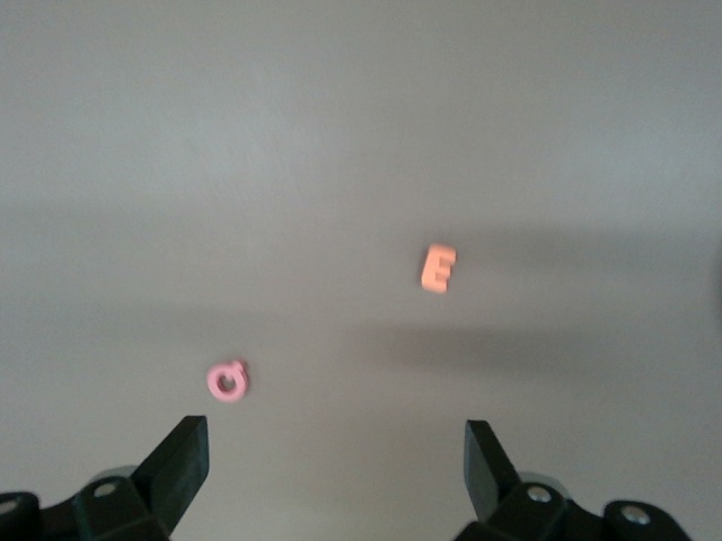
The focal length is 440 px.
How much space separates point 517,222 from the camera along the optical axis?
0.337m

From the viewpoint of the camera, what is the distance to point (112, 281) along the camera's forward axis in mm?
367

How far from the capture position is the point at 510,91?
1.048ft

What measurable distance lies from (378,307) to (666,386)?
0.245 metres

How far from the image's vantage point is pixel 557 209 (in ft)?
1.094

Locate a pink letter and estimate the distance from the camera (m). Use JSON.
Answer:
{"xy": [226, 380], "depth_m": 0.378}

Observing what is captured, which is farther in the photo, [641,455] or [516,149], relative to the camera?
[641,455]

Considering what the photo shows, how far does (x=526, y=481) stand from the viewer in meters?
0.112

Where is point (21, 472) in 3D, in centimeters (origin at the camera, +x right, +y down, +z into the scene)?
(-32.3, 18.7, 41.0)

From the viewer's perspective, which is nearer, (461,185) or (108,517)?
(108,517)

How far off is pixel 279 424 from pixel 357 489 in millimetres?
92

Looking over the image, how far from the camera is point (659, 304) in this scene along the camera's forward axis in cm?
34.3

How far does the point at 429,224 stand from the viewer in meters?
0.342

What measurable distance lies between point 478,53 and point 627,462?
0.356 metres

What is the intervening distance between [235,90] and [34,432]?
14.15 inches

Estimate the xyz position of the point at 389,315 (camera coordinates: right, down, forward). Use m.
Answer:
(0.021, 0.033, 0.358)

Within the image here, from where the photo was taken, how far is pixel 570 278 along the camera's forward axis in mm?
343
